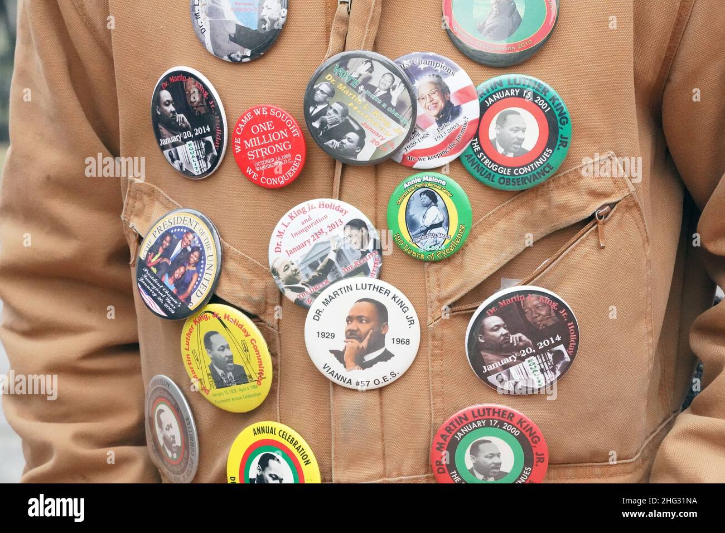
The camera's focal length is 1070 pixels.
(1) How wide does the black and white photo button @ column 362, row 333 measure? Use centimeters. Roughly is fine.
Solution: I'd say 8 cm.
(2) How wide does the jacket chest pocket @ column 589, row 294 measure? Use centimeters. Roughly is fine.
Solution: I'd say 15 cm.
(3) How much distance separates the camera from the jacket chest pocket @ column 589, row 294? Use centimeters. Roughly is fine.
Solution: Its depth is about 70 cm.
